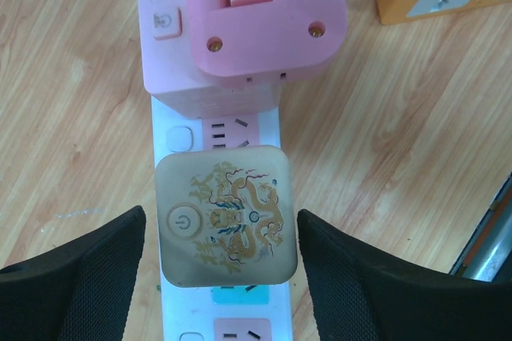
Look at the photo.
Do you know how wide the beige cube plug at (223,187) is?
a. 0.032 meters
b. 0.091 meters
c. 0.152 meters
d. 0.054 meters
d. 0.054 meters
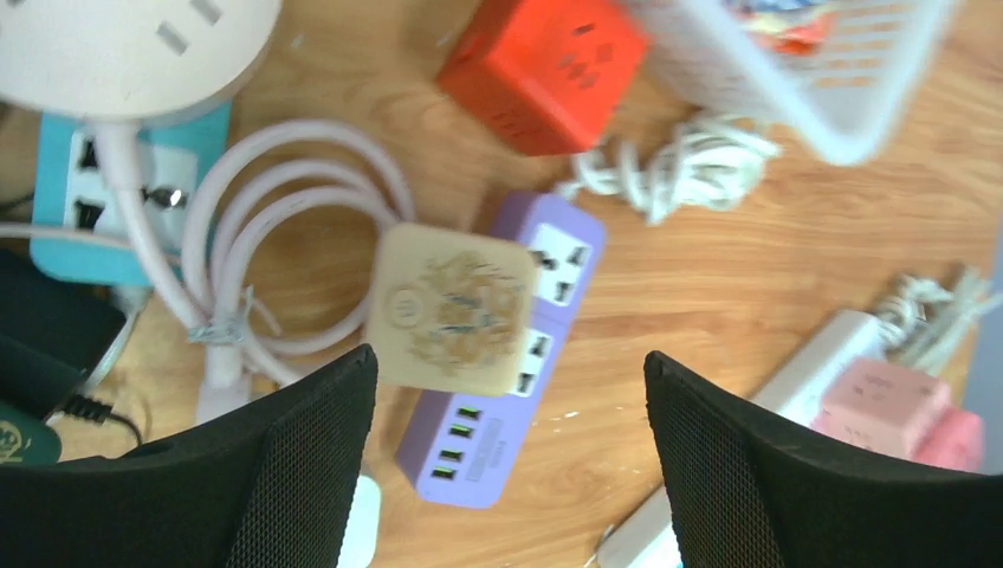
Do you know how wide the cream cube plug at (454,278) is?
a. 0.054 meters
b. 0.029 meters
a. 0.054 meters
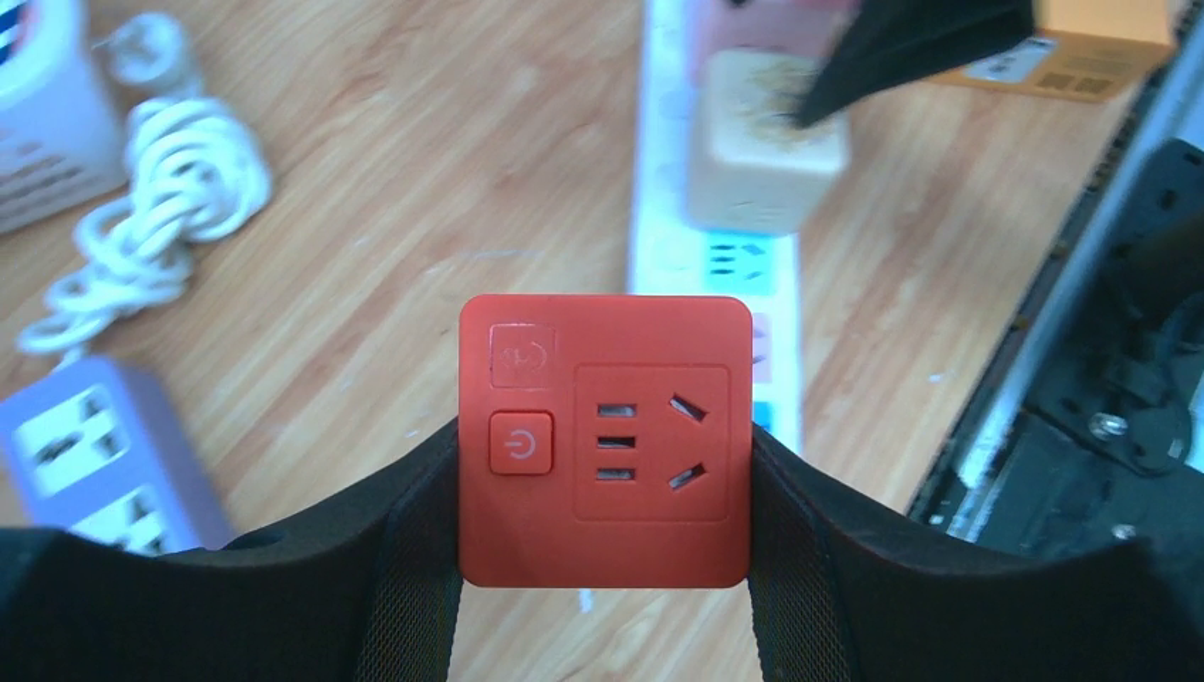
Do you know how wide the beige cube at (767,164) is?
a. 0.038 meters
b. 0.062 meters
b. 0.062 meters
